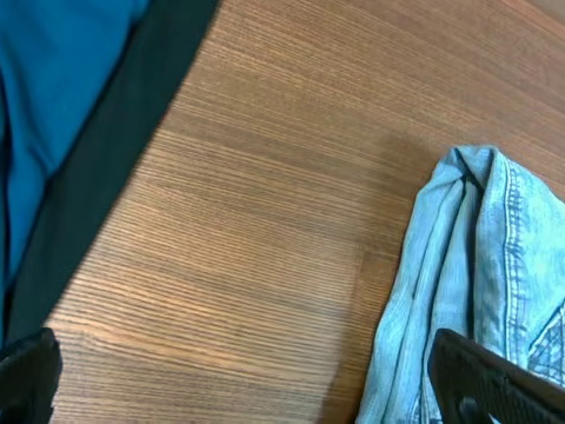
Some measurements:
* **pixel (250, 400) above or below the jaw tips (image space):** below
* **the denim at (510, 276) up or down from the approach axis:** down
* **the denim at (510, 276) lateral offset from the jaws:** right 17.1cm
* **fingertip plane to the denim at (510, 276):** 13.2cm
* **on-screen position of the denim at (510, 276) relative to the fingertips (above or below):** above
